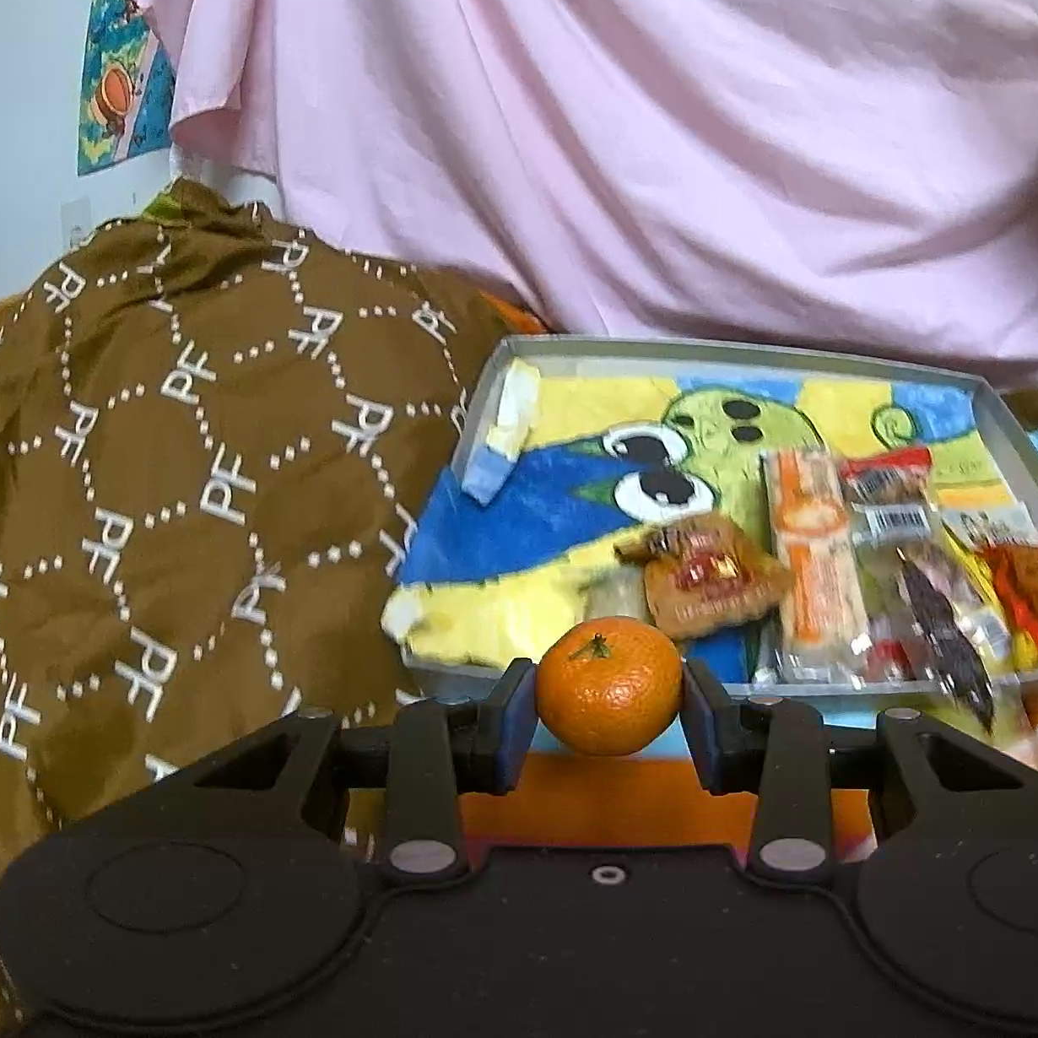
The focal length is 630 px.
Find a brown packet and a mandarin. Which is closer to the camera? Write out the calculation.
Brown packet: pixel (708, 587), depth ≈ 27.0 cm
Mandarin: pixel (608, 684), depth ≈ 13.7 cm
Comparison: 13.7 < 27.0
Closer to the camera: mandarin
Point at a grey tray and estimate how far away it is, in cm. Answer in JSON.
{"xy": [1016, 448], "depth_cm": 35.8}
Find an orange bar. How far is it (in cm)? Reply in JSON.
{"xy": [813, 566], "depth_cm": 25.7}
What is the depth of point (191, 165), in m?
0.43
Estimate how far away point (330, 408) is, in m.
0.29
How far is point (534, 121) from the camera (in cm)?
40.4
